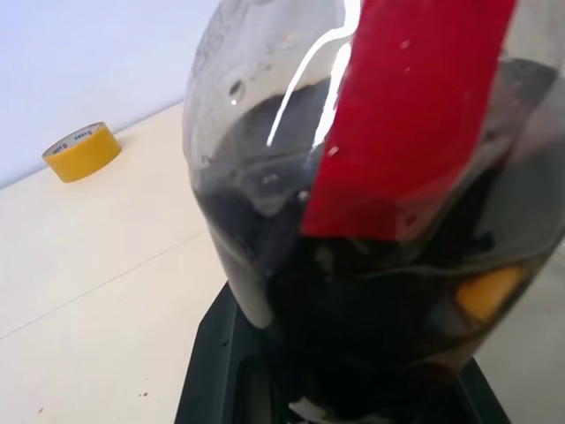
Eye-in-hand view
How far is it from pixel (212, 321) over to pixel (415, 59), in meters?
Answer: Taking depth into account, pixel (212, 321) and pixel (415, 59) are 0.070 m apart.
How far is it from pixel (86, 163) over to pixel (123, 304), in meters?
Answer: Taking depth into account, pixel (86, 163) and pixel (123, 304) are 0.285 m apart.
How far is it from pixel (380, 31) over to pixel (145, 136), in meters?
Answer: Taking depth into account, pixel (380, 31) and pixel (145, 136) are 0.441 m apart.
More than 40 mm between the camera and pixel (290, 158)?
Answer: Yes.
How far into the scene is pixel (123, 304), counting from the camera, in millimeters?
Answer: From the lens, pixel (123, 304) is about 210 mm away.
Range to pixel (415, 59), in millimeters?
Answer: Pixel (415, 59) lies at roughly 77 mm from the camera.
